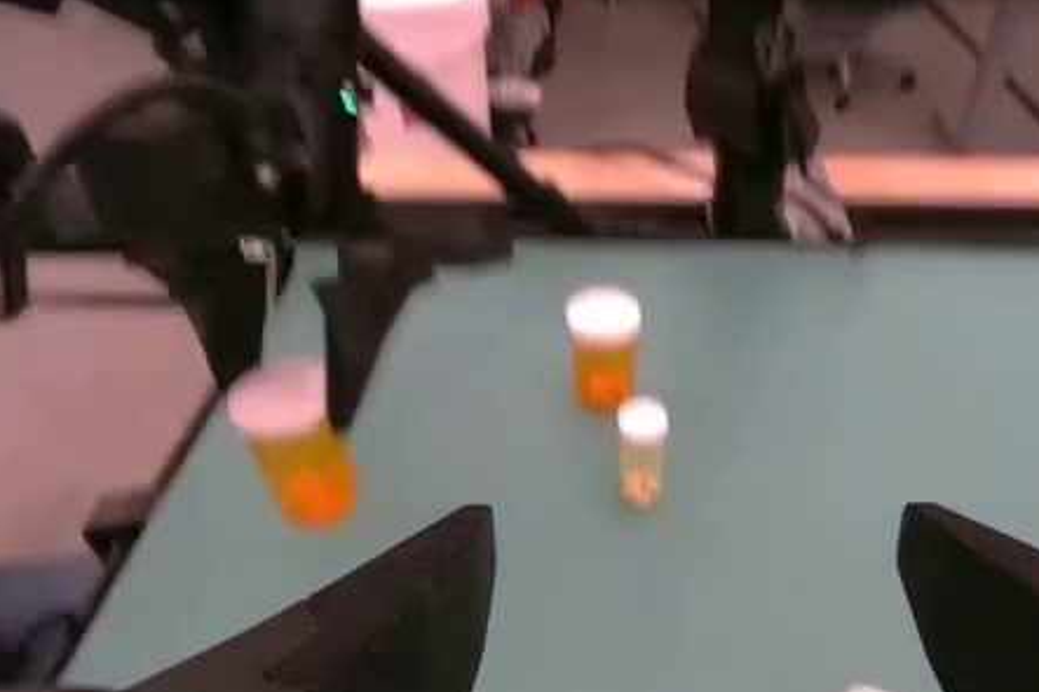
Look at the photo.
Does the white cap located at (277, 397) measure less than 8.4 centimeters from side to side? Yes
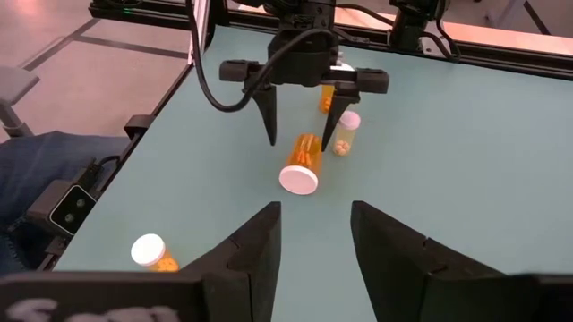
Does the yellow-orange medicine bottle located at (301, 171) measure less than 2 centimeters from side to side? No
